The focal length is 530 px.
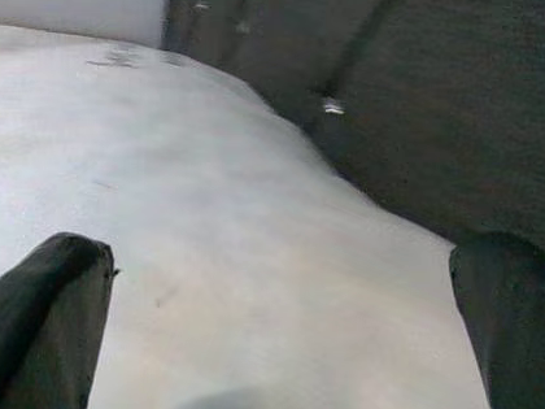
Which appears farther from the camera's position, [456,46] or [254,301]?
[456,46]

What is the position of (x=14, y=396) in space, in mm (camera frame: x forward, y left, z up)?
(60, 30, -23)

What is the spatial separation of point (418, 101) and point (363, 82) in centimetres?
5.7

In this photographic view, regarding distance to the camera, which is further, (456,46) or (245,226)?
(456,46)

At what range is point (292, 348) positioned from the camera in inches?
5.86

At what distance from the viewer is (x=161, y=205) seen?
20.6cm

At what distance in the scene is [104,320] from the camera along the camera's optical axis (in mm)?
99

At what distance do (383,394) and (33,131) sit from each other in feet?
0.67

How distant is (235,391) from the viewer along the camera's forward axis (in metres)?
0.13

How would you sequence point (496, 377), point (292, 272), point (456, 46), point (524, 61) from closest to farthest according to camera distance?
point (496, 377)
point (292, 272)
point (524, 61)
point (456, 46)

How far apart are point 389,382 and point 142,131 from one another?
180 mm

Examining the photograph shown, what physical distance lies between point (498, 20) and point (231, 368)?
0.609ft

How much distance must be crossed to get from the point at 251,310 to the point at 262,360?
19 millimetres

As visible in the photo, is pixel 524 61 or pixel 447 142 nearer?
pixel 524 61

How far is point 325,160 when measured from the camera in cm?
36.3

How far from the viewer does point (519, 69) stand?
0.22 metres

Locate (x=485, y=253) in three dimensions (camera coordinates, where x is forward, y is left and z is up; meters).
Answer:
(0.093, -0.037, -0.009)

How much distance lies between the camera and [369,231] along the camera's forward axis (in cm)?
21.8

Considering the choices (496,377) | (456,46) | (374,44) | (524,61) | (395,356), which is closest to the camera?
(496,377)

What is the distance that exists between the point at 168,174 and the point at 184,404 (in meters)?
0.12

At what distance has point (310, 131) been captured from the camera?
387 millimetres

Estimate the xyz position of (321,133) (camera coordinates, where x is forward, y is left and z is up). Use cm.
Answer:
(37.2, -3.3, 4.9)

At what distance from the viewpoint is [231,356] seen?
5.66 inches
